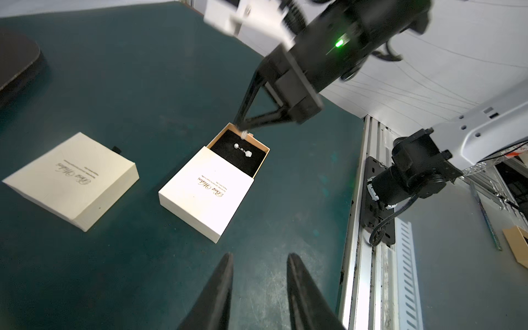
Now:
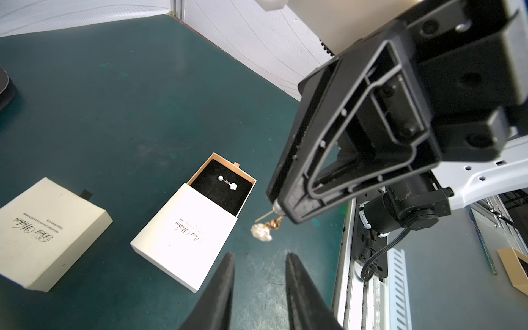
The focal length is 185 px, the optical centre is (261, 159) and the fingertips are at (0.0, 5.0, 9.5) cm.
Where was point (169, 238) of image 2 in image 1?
[192, 190]
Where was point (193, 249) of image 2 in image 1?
[214, 202]
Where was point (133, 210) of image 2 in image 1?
[157, 170]
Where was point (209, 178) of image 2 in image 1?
[226, 146]
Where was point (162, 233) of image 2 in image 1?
[186, 186]
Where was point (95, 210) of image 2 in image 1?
[126, 162]
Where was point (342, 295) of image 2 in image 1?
[352, 258]
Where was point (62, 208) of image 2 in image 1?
[97, 158]
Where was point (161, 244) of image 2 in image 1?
[186, 195]
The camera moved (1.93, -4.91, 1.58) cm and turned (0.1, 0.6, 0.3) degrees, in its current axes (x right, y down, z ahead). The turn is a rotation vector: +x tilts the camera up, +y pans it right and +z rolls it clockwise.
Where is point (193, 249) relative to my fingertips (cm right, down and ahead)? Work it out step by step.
Same point in image 1: (214, 202)
Lens distortion: small
With the camera's turn undone = (214, 202) rotated by (-0.1, -0.6, -0.3) degrees = (212, 203)
Disparity in y = 203 - 249 = -46 px
Pixels from centre = 203 - 159 = 44 px
Depth = (focal length · move down - pixels from centre · move ahead) / disparity = (185 · (-4.91) - 44 · 1.58) / (-46) = (-908.35 - 69.52) / (-46) = -977.87 / (-46) = 21.3 cm
Right of the camera ≈ -7.9 cm
Down from the camera ≈ 9.7 cm
From the fingertips = (right, down, depth) - fingertips = (-7.9, 9.7, 21.3) - (0.0, 5.0, 9.5) = (-7.9, 4.7, 11.8) cm
Would the fingertips close on that exact spot? no
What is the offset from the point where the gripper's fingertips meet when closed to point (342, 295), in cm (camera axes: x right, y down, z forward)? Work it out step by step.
Same point in image 1: (352, 258)
Lens distortion: small
With the camera's turn undone = (352, 258) rotated by (-0.1, -0.6, -0.3) degrees = (350, 257)
Disparity in y = 257 - 295 = -38 px
Pixels from centre = 257 - 159 = 98 px
Depth = (focal length · move down - pixels from centre · move ahead) / disparity = (185 · (-4.91) - 98 · 1.58) / (-38) = (-908.35 - 154.84) / (-38) = -1063.19 / (-38) = 28.0 cm
Right of the camera ≈ 12.2 cm
Down from the camera ≈ 19.4 cm
From the fingertips = (right, down, depth) - fingertips = (12.2, 19.4, 28.0) - (0.0, 5.0, 9.5) = (12.2, 14.4, 18.5) cm
Would the fingertips close on that exact spot? no
